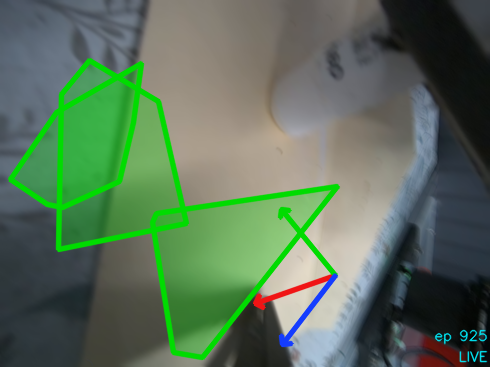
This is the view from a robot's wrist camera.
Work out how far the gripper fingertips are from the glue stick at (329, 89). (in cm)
8.7
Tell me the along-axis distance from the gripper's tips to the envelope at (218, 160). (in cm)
0.9
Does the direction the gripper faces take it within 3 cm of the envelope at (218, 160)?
No
